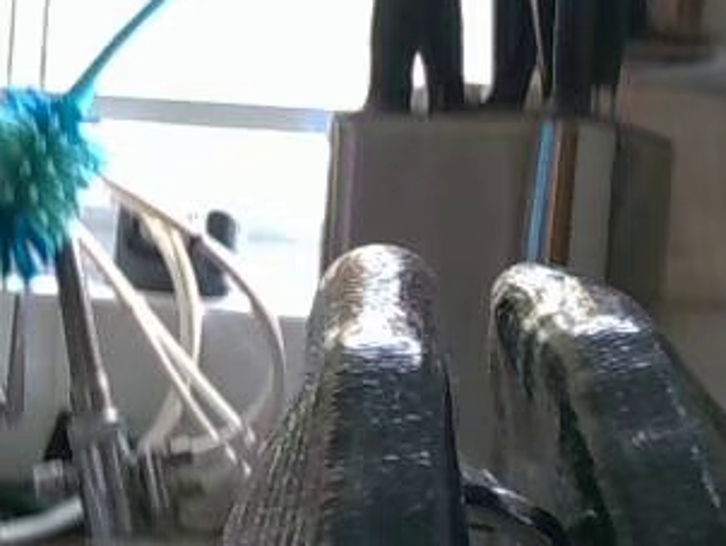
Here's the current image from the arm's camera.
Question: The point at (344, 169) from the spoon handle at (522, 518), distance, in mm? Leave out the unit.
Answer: 276

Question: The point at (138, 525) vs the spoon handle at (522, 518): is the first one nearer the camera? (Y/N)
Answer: N

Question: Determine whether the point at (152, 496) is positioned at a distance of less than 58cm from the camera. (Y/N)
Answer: Y

